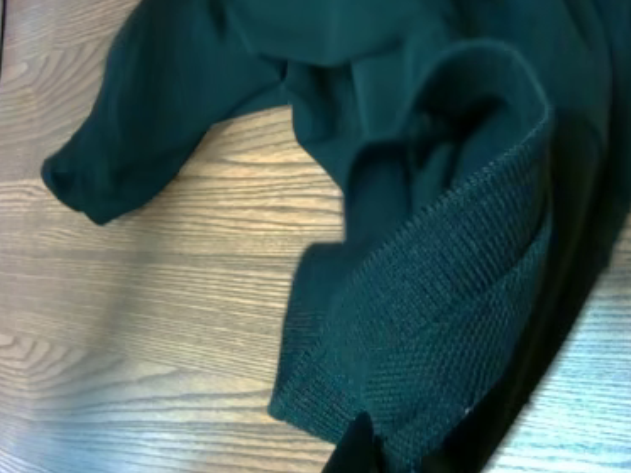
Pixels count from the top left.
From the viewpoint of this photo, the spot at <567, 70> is 25.3 cm away.
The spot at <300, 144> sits 36.9 cm from the camera.
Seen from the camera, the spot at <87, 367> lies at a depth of 52.6 cm.
